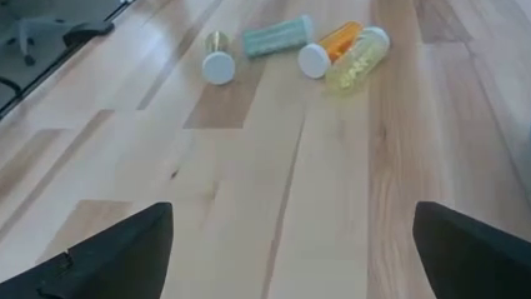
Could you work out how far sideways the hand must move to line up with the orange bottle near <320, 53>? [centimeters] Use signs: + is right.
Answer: 3.8
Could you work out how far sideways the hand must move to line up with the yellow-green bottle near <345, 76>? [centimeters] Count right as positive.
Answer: 5.5
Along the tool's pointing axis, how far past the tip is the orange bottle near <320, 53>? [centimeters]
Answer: 21.9
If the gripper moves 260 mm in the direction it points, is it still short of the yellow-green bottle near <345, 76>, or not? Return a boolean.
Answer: False
